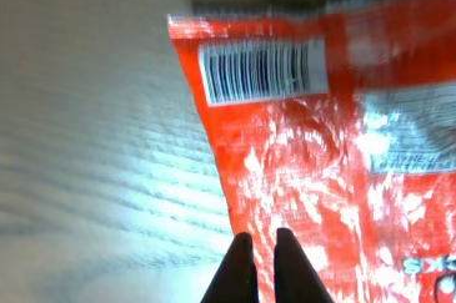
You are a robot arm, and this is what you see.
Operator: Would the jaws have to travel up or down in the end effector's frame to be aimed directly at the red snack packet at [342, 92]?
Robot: Go up.
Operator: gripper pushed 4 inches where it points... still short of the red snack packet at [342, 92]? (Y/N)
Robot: N.
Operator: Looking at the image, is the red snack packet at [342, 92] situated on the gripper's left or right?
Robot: I'd say right.
